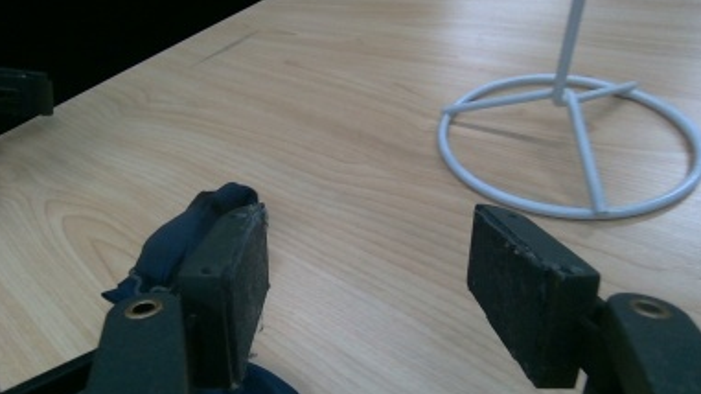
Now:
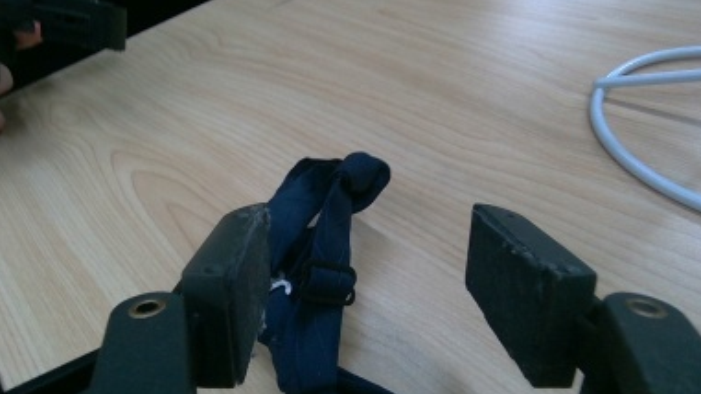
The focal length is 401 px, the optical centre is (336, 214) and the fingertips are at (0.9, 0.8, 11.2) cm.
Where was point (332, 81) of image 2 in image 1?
[238, 125]
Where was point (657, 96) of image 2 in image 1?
[492, 117]
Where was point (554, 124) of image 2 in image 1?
[411, 146]
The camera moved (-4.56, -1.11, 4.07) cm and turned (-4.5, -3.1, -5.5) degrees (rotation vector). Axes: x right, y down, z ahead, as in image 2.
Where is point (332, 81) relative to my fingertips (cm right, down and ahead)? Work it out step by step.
Match in image 1: (238, 125)
Lens distortion: small
Without the rotation = (238, 125) rotated by (4.5, 3.1, 5.5) degrees = (269, 84)
Shift in x = 269 - 332 = -63 px
Pixels from centre = 269 - 336 = -67 px
Depth = (focal length * move right - pixels from centre * move ahead) / shift = (401 * (-4.56) - (-67) * 4.07) / (-63) = (-1828.56 - (-272.69)) / (-63) = -1555.87 / (-63) = 24.7 cm
Right of the camera = (x - centre x) * depth / focal length = (332 - 336) * 24.7 / 401 = -0.2 cm
Down from the camera = (y - centre y) * depth / focal length = (81 - 214) * 24.7 / 401 = -8.2 cm
From the fingertips = (right, down, depth) - fingertips = (-0.2, -8.2, 24.7) - (0.9, 0.8, 11.2) = (-1.1, -9.0, 13.5) cm
If I closed now, would that point be between the fingertips? no
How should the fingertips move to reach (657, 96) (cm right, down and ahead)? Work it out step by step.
Match in image 1: (492, 117)
Lens distortion: small
Without the rotation = (492, 117) rotated by (4.5, 3.1, 5.5) degrees = (532, 98)
Shift in x = 532 - 657 = -125 px
Pixels from centre = 532 - 336 = 196 px
Depth = (focal length * move right - pixels from centre * move ahead) / shift = (401 * (-4.56) - 196 * 4.07) / (-125) = (-1828.56 - 797.72) / (-125) = -2626.28 / (-125) = 21.0 cm
Right of the camera: about 17.0 cm
Down from the camera: about -6.2 cm
From the fingertips = (right, down, depth) - fingertips = (17.0, -6.2, 21.0) - (0.9, 0.8, 11.2) = (16.1, -7.0, 9.8) cm
If I closed now, would that point be between the fingertips? no
